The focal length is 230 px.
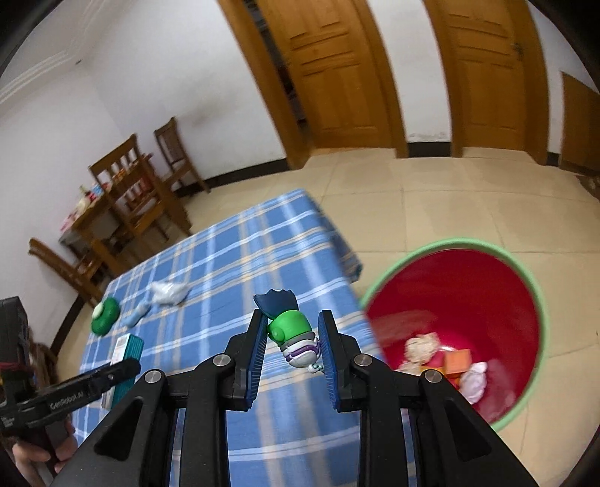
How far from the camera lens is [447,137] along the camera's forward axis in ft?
4.066

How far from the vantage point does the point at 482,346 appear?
11.35 inches

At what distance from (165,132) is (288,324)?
251.2 centimetres

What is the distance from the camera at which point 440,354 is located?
0.360m

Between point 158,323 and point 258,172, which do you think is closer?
point 158,323

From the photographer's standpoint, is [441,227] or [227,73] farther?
[227,73]

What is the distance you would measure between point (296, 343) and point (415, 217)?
114.8 centimetres

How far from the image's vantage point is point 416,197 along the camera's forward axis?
1151 mm

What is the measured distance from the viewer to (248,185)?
2031mm

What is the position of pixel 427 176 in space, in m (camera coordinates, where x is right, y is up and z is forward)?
(0.848, 0.516, 1.254)

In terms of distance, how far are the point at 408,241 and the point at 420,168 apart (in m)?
0.729

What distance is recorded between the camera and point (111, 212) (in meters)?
2.080

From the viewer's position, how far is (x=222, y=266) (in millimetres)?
344

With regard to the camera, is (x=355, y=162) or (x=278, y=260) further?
(x=355, y=162)

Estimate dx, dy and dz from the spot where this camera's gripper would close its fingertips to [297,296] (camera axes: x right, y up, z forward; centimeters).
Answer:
(0.1, -0.8, 12.7)

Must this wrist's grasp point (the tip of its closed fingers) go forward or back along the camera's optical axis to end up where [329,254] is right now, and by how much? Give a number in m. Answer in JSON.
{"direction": "forward", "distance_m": 0.155}

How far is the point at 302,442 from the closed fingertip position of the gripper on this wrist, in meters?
0.115

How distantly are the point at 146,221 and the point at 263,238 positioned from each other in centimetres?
136.1

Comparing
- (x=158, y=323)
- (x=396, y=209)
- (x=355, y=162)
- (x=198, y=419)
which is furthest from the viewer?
(x=355, y=162)

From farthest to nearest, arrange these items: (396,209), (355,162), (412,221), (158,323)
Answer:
(355,162) > (396,209) > (412,221) > (158,323)

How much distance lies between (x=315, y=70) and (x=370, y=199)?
1.245 m

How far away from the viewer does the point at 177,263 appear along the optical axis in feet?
1.326

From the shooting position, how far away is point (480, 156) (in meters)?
1.218

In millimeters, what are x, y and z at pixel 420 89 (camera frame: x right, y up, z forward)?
(825, 1100, 1062)

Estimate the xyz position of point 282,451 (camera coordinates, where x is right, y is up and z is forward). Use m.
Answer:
(-0.010, -0.160, 0.141)

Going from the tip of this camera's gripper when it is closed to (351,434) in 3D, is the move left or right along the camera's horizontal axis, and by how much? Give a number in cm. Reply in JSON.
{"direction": "right", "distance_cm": 4.2}

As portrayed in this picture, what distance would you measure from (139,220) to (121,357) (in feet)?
4.779
